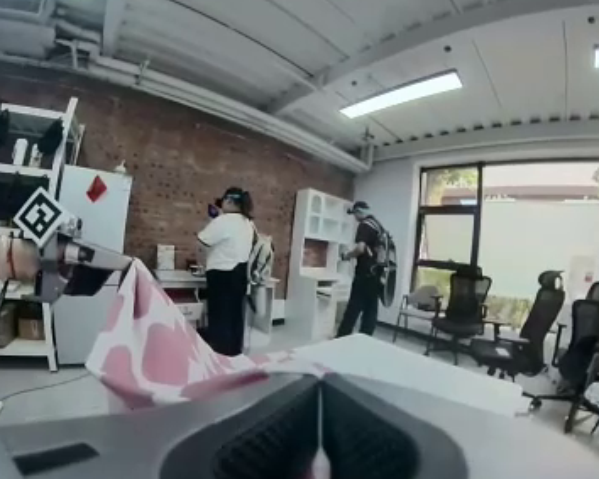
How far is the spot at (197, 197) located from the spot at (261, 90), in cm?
Approx. 150.0 cm.
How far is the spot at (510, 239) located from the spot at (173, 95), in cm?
Approx. 437.0 cm.
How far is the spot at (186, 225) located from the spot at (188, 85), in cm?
Approx. 148.4 cm.
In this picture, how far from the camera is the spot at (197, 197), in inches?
Approx. 111.6 in.
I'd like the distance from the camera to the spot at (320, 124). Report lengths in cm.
Approx. 358.7 cm.
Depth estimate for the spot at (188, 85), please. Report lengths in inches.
Approx. 90.5 in.
